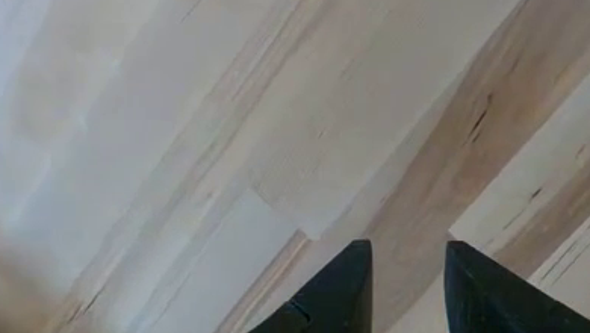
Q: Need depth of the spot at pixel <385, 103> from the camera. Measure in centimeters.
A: 22.7 cm.
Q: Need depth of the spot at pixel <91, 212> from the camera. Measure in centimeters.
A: 28.0 cm.
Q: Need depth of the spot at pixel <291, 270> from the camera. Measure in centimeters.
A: 25.2 cm.
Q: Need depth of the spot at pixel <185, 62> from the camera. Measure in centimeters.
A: 25.3 cm.
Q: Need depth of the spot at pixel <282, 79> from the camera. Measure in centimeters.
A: 24.0 cm.
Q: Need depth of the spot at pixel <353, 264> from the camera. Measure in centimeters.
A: 9.0 cm.
